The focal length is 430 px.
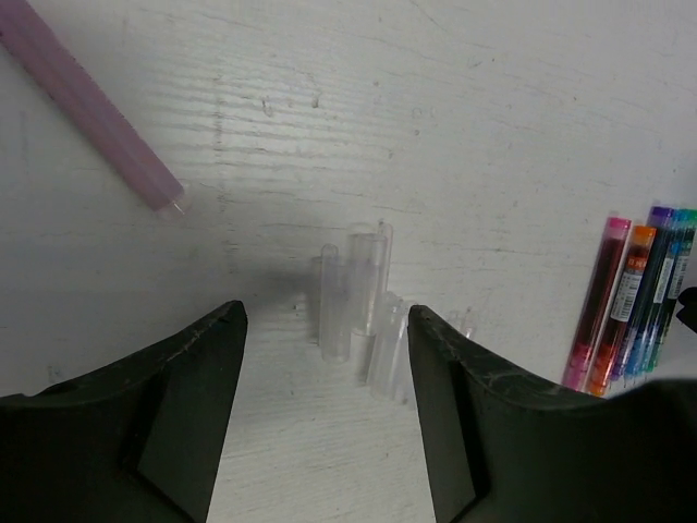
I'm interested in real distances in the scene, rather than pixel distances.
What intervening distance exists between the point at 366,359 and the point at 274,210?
0.258 feet

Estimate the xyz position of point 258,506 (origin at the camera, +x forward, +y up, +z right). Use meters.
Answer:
(0.184, -0.104, -0.035)

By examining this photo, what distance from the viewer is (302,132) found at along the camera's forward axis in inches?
5.69

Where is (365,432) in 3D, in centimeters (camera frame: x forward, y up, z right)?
(20.0, -7.8, 1.2)

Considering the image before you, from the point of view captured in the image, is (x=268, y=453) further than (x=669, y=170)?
No

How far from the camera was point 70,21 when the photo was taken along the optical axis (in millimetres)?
109

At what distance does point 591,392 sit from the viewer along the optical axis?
277 millimetres

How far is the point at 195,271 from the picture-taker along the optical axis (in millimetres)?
142

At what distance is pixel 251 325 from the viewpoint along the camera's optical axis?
6.18 inches

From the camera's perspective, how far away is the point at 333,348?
0.580 ft

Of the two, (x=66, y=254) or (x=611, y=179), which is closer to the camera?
(x=66, y=254)

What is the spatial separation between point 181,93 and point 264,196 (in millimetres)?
40

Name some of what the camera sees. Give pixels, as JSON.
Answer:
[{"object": "clear pen caps", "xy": [358, 290]}]

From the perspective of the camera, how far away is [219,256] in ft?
0.473

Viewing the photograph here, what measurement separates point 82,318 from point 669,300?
32.8 centimetres

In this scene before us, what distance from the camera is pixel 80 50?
0.111 metres

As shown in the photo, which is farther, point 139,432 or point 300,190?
point 300,190

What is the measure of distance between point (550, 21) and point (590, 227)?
0.109 m
